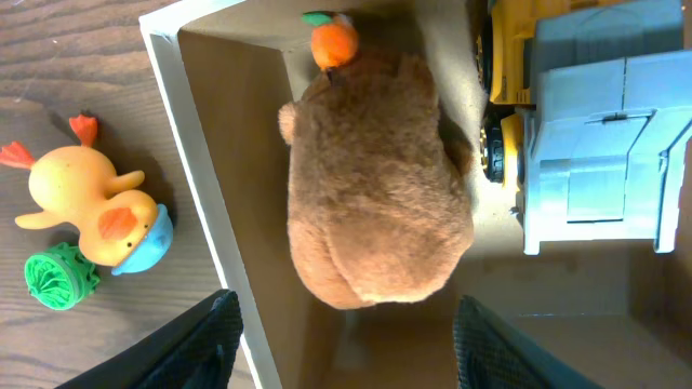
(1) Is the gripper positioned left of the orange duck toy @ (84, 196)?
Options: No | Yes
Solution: No
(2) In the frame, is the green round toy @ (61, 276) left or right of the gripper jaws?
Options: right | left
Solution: left
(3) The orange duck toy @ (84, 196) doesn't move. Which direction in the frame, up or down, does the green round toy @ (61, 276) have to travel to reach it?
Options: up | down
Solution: up
